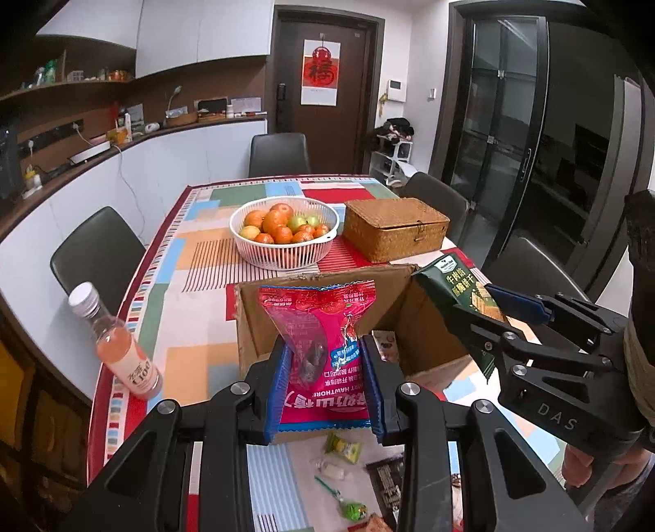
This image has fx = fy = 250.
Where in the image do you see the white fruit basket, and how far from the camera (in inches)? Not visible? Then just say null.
285,233, 19.9 inches
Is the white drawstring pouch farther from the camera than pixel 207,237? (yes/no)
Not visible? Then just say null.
null
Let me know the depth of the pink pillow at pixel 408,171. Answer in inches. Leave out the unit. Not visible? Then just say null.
null
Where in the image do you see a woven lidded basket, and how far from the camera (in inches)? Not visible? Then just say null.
395,229, 20.9 inches
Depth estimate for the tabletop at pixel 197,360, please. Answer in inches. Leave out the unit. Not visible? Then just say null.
13.6
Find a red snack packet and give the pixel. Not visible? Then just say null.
328,352
